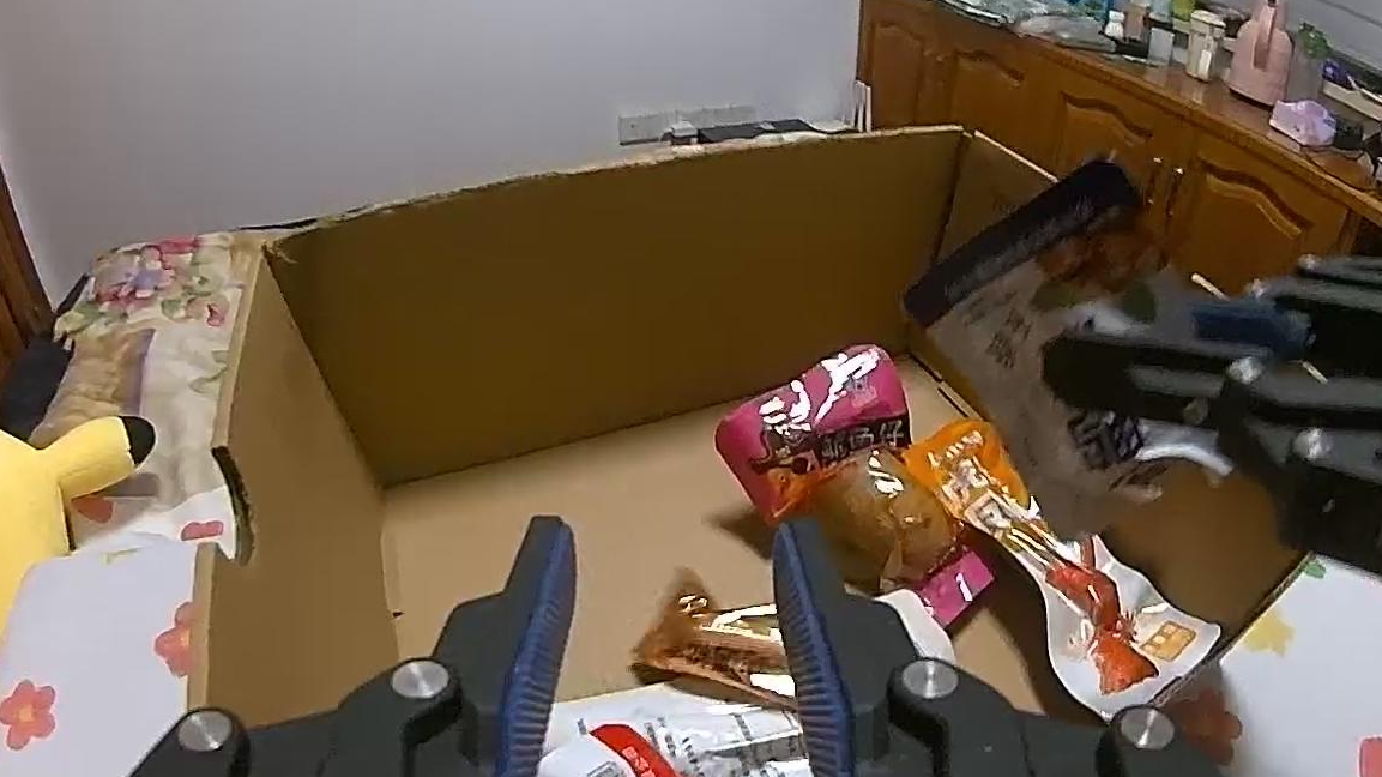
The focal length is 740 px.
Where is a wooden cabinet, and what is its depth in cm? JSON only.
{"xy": [1102, 128], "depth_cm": 131.1}
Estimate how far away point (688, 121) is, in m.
2.070
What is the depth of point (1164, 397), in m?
0.124
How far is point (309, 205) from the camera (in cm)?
179.8
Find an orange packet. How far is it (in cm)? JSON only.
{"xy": [984, 489], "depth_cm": 27.5}
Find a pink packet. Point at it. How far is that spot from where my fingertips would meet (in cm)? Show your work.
Where the fingertips would meet: pixel (678, 540), depth: about 13.1 cm
Pink packet: pixel (822, 417), depth: about 27.2 cm
Forward = object depth - fingertip depth = 27.2 - 13.1 = 14.1 cm
Right of the fingertips: about 5.4 cm
Down from the fingertips: about -0.9 cm
Distance = sqrt(forward^2 + right^2 + down^2) = sqrt(14.1^2 + 5.4^2 + (-0.9)^2) = 15.1 cm
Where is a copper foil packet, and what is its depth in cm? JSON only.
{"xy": [712, 645], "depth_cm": 22.7}
